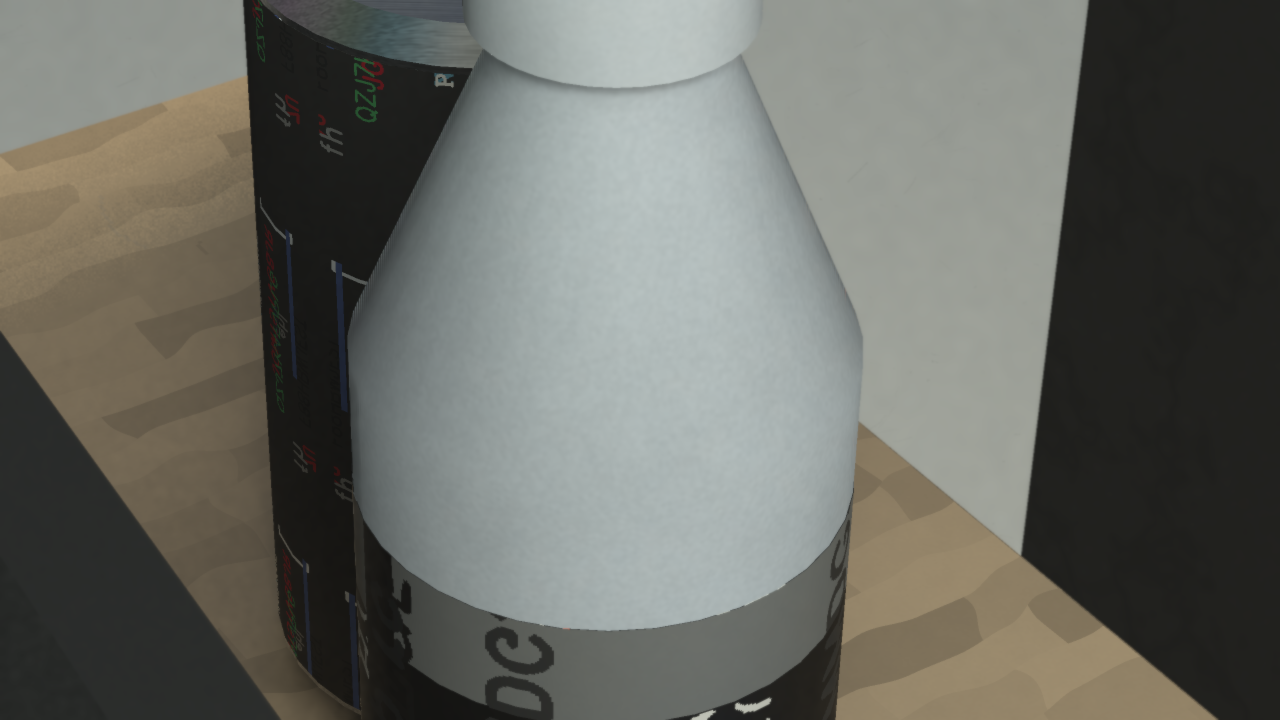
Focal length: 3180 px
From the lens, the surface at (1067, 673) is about 48.3cm away.
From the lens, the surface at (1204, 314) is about 77.4cm away.
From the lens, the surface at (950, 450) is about 170.9cm away.
